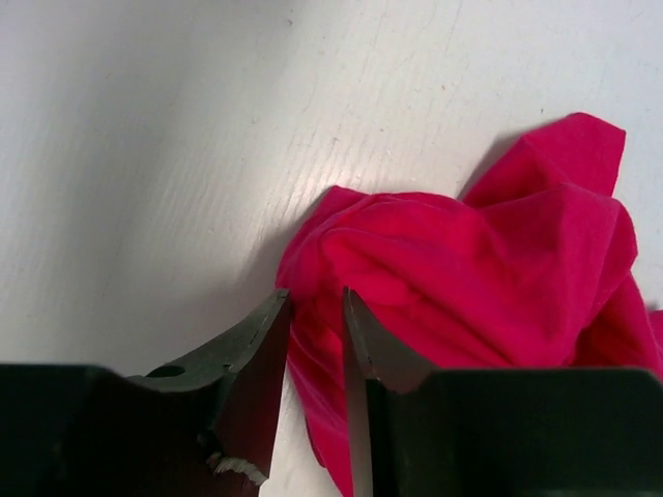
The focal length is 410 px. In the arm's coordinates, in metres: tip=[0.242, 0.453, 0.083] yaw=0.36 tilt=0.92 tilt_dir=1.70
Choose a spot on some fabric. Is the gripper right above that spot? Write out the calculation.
Fabric: at (510, 276)
Where the gripper would land: (305, 296)
Offset right in the image: about 0.091 m
Offset up in the image: about 0.007 m
Image right, in the arm's axes = (cos(yaw), sin(yaw)) = (cos(0.36), sin(0.36)) = (0.936, 0.352)
Image up, in the arm's axes = (-sin(yaw), cos(yaw)) = (-0.352, 0.936)
Move = offset right * image right + offset up * image up = 0.091 * (0.936, 0.352) + 0.007 * (-0.352, 0.936) = (0.083, 0.039) m
Target = tip + move = (0.242, 0.453) + (0.083, 0.039) = (0.325, 0.492) m
Length of the move = sqrt(0.083^2 + 0.039^2) = 0.092 m
Lined up (within 0.02 m)? 0.092 >= 0.02, so no
